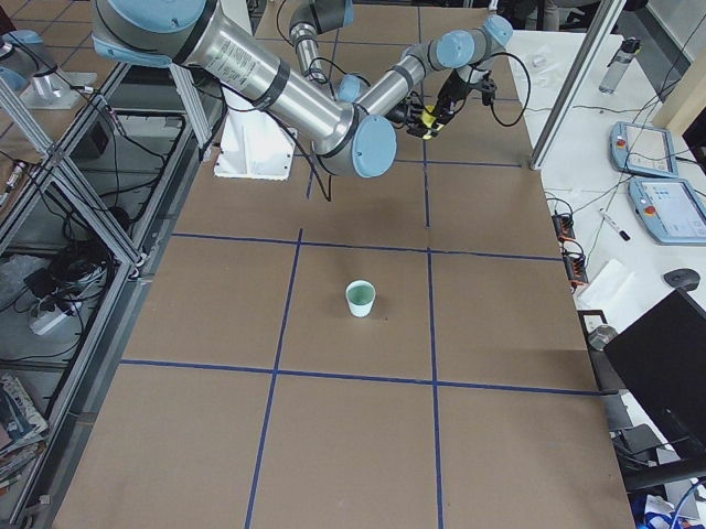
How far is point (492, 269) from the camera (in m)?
1.203
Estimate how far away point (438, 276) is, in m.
1.186
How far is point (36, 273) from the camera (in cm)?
200.5
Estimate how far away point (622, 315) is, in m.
1.229
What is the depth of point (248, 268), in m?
1.199
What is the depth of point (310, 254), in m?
1.231
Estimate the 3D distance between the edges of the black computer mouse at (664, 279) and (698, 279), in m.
0.096
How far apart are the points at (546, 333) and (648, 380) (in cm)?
24.5
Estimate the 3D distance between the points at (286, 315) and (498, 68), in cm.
148.4
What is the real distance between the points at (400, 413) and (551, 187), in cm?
106.2
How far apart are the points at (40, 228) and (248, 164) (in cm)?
156.5
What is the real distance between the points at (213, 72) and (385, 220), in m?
0.766
